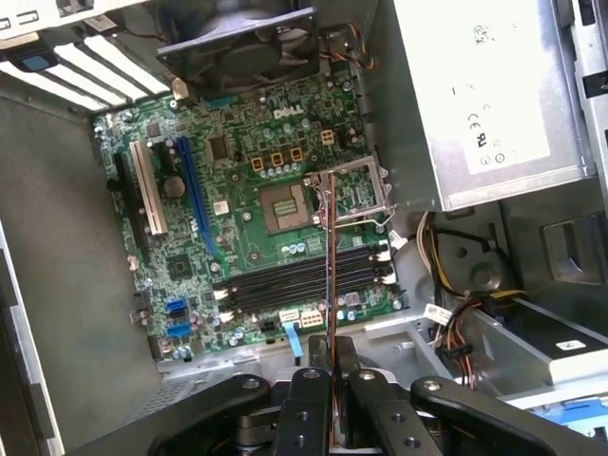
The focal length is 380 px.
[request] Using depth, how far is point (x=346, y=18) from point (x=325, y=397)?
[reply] 9.9 in
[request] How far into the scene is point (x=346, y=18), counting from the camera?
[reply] 10.2 in
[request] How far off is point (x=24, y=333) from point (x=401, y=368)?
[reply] 11.9 in
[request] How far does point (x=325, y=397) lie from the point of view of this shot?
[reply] 3.9 in
